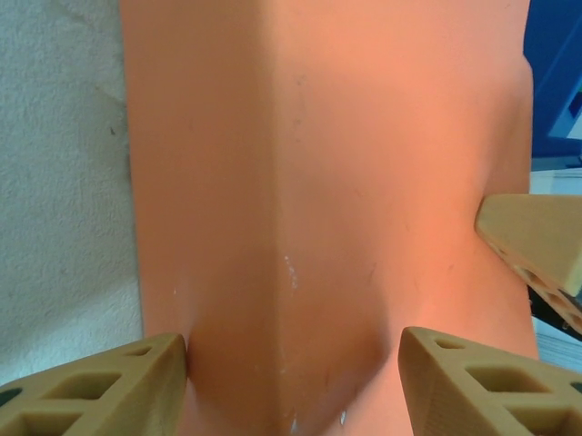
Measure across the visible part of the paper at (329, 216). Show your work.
True size ≈ 12.1 cm
Edge pixels: (135, 220), (476, 213)
Apparent size = sqrt((476 - 135)^2 + (220 - 213)^2) = 341 px
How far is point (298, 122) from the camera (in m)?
0.075
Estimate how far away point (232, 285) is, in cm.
7.8
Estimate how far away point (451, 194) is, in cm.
12.1
